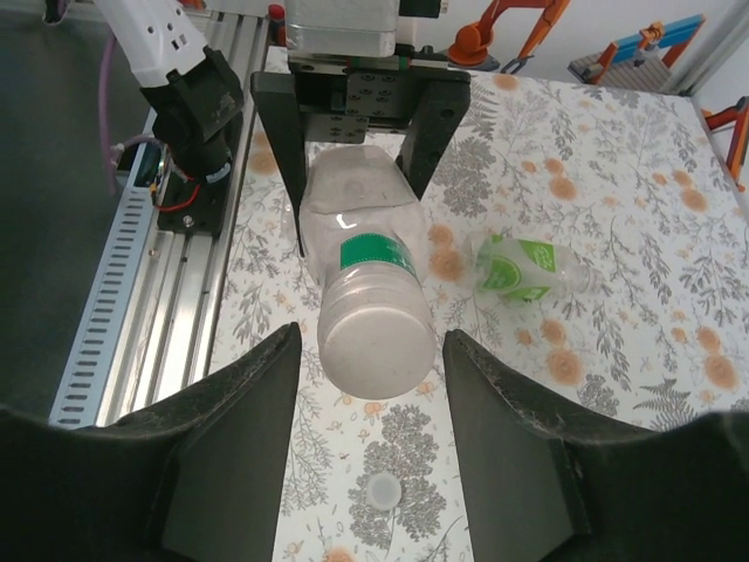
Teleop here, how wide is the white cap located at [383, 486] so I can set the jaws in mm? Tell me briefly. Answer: The white cap located at [383, 486]: about 32 millimetres.
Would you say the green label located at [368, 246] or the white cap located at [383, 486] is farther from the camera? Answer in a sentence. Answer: I think the white cap.
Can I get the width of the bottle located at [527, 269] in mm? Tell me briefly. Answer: Probably around 68 millimetres.
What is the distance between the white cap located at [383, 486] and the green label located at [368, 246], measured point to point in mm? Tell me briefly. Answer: Best guess: 319 millimetres.
